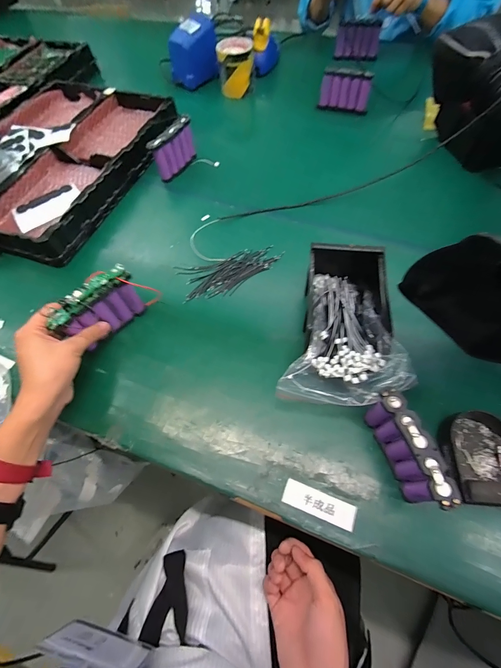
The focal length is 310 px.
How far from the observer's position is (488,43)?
57.0 cm

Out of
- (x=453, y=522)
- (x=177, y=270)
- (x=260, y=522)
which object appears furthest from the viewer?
(x=177, y=270)

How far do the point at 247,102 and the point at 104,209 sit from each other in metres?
0.519

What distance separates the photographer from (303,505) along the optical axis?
13.80 inches

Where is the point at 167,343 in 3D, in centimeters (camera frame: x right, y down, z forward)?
(-12.9, 1.5, 47.6)

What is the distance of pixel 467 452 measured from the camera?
1.210 ft

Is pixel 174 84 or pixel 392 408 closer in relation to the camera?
pixel 392 408

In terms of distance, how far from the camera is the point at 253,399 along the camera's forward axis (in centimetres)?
41.7

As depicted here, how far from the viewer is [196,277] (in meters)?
0.516

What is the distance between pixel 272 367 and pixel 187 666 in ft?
1.131

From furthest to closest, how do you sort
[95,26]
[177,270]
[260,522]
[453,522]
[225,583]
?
[95,26]
[177,270]
[260,522]
[225,583]
[453,522]

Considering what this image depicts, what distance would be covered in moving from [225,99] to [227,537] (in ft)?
3.279

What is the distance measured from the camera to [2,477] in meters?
0.329

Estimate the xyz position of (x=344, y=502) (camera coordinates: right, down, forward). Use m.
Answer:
(0.108, 0.193, 0.351)

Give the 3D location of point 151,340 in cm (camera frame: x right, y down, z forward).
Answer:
(-15.4, 0.9, 47.7)

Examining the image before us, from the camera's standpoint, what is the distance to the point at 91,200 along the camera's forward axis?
0.565 meters

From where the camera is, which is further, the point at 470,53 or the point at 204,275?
the point at 470,53

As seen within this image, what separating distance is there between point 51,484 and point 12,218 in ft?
1.842

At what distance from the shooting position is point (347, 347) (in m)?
0.382

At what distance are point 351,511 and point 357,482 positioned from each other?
3.2cm

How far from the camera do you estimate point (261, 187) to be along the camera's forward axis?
0.681 meters

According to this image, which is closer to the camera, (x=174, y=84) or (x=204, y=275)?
(x=204, y=275)

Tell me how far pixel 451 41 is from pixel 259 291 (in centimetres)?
61.3
